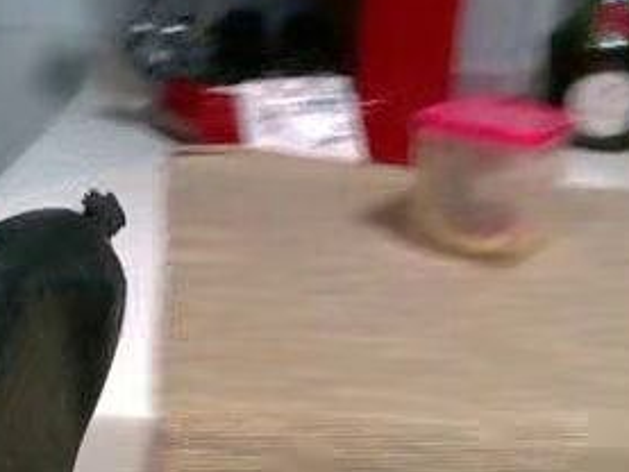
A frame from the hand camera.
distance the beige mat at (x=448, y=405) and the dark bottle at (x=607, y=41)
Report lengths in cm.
50.4 centimeters.

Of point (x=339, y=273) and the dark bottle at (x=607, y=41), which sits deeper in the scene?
The dark bottle at (x=607, y=41).

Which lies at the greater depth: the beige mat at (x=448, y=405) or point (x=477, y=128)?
Point (x=477, y=128).

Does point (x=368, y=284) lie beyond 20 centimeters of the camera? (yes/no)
Yes.

